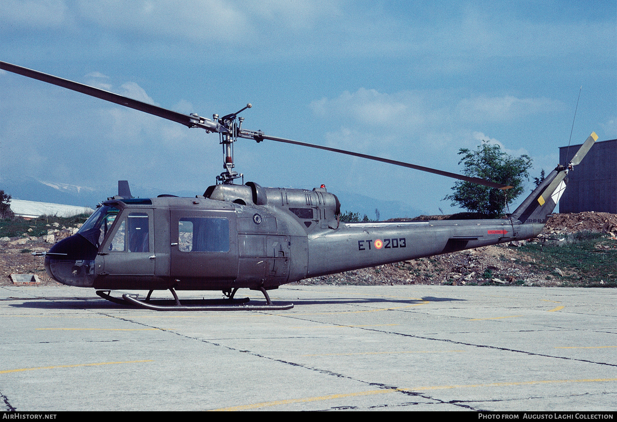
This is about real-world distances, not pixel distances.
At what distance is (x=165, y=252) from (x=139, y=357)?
5535mm

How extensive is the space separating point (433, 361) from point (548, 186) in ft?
37.9

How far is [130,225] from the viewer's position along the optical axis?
12.0 m

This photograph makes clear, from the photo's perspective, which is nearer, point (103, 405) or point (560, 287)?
point (103, 405)

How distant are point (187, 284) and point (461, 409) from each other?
27.9 feet

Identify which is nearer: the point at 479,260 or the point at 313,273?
the point at 313,273

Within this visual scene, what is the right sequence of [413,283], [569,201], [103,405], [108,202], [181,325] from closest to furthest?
[103,405] < [181,325] < [108,202] < [413,283] < [569,201]

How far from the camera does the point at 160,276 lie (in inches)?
471

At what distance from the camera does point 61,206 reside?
7562 centimetres

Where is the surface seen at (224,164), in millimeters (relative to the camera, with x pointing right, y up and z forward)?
(-1890, 1045, 12992)

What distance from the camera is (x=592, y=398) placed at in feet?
16.6

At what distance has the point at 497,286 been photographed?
2448 centimetres

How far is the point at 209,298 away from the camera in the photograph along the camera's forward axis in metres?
16.2

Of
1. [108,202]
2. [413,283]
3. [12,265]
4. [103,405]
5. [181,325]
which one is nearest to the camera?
[103,405]

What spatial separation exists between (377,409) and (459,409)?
67 centimetres

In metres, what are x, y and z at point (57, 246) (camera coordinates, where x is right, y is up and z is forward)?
(-5.16, -0.73, 11.84)

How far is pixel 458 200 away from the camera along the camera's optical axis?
6247 cm

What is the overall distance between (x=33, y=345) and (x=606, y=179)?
6181 cm

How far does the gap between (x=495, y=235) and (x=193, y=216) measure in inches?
324

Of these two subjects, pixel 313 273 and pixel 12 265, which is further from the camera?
pixel 12 265

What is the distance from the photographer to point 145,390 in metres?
5.07

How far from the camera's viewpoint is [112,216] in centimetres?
1212

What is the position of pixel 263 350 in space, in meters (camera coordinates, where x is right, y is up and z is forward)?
(-0.57, -1.79, 7.37)
